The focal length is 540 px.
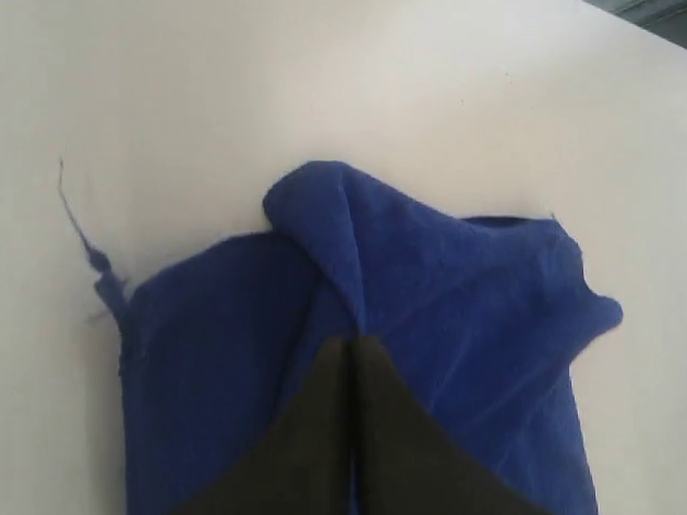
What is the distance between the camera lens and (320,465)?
71mm

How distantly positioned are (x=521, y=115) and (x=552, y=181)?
0.180ft

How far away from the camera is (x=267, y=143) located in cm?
26.1

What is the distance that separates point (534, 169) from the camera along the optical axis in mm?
394

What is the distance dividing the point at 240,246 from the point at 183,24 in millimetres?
108

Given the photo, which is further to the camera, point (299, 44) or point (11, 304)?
point (299, 44)

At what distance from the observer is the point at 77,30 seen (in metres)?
0.21

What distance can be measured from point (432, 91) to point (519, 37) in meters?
0.13

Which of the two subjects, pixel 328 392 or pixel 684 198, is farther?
pixel 684 198

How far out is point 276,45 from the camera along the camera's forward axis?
27.3 cm

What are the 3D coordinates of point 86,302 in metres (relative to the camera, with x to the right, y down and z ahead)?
(-0.095, 0.017, 0.200)

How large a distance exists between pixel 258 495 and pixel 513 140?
366mm

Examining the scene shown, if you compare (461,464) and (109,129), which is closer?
(461,464)

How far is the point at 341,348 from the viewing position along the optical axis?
10.8cm

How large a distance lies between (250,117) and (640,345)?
351mm

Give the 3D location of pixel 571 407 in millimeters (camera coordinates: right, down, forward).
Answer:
(139, 91, 334)

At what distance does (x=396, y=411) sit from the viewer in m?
0.09

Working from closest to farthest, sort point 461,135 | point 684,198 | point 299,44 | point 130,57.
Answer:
1. point 130,57
2. point 299,44
3. point 461,135
4. point 684,198

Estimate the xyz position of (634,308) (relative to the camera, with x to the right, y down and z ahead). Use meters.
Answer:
(0.230, 0.040, 0.431)

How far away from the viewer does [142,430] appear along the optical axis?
19.2 cm

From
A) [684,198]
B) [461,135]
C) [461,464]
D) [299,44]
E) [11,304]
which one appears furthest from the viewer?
[684,198]

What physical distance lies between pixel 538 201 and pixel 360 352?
31.9 cm

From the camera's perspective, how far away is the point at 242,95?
0.26 metres
